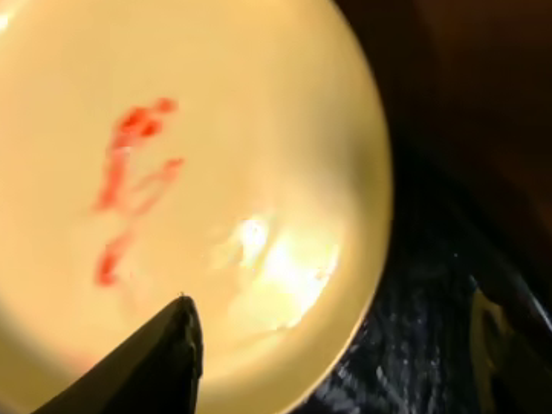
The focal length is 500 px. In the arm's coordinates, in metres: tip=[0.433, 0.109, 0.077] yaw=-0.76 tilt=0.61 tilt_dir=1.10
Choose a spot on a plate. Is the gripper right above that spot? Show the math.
Plate: pixel (113, 138)
Spot straight below the gripper: (363, 288)
Gap right in the image ≈ -0.091 m
Gap up in the image ≈ 0.052 m
Image right, in the arm's axes = (cos(yaw), sin(yaw)) = (cos(-0.76), sin(-0.76)) = (0.725, -0.689)
Image up, in the arm's axes = (-sin(yaw), cos(yaw)) = (0.689, 0.725)
Move = gap right * image right + gap up * image up = -0.091 * (0.725, -0.689) + 0.052 * (0.689, 0.725) = (-0.030, 0.100) m
Target = tip + move = (0.433, 0.109) + (-0.030, 0.100) = (0.403, 0.209) m
Distance to move = sqrt((-0.030)^2 + 0.100^2) = 0.104 m
Lined up (within 0.02 m)? 0.104 >= 0.02, so no
